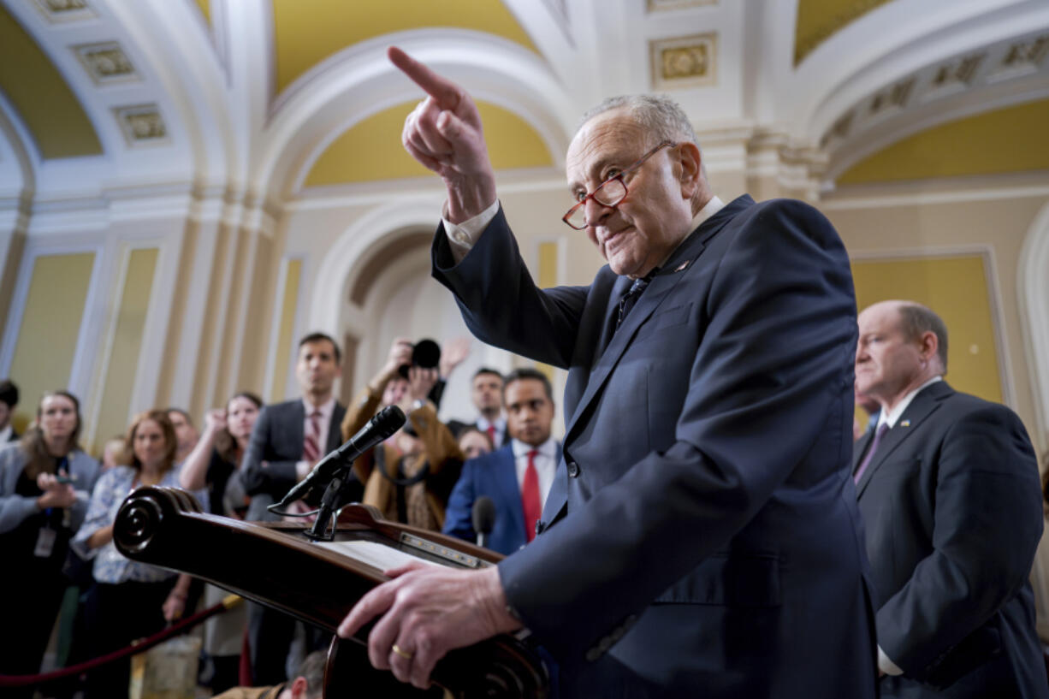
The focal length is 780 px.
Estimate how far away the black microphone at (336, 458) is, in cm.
109.0
